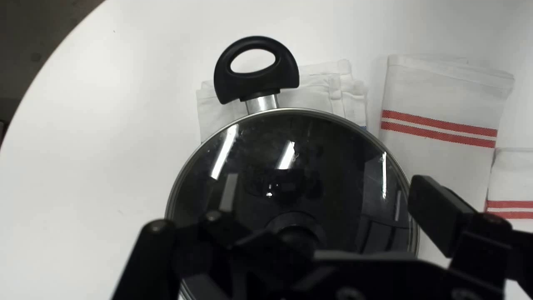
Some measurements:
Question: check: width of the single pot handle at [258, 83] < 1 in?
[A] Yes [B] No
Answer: B

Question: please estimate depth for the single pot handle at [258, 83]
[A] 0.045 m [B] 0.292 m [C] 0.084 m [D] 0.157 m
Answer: B

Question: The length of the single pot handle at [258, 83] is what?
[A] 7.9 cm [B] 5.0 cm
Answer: A

